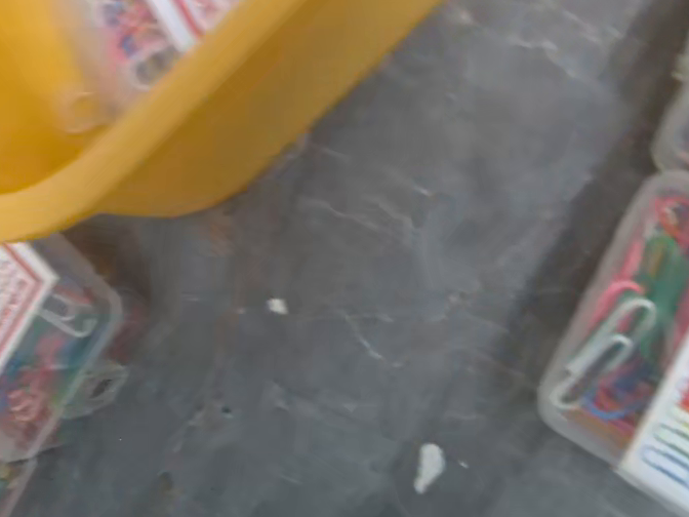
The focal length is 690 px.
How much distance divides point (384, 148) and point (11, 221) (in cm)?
8.9

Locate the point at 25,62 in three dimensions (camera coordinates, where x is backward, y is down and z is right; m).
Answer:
(-0.190, -0.051, -0.089)

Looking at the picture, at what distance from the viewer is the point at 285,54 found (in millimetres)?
124

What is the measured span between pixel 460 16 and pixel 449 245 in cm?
5.3

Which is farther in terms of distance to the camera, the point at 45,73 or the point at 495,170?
the point at 45,73

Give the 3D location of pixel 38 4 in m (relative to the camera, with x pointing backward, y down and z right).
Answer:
(-0.205, -0.071, -0.092)

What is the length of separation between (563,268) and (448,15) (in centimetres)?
6.4

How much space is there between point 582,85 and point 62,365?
146 millimetres

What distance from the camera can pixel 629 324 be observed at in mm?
131

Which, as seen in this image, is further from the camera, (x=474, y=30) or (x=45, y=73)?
(x=45, y=73)

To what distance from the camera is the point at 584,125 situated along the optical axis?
0.515 ft

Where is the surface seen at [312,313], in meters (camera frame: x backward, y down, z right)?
(-0.178, 0.013, -0.008)

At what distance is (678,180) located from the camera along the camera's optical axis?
13.0 cm

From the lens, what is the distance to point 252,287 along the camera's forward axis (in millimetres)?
184

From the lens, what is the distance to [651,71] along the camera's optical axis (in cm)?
15.3

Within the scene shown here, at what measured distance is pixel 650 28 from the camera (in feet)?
0.503

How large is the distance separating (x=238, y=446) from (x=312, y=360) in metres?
0.030

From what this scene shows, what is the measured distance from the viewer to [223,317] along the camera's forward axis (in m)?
0.187

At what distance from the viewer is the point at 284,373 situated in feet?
0.588

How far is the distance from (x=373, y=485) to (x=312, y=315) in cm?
4.2
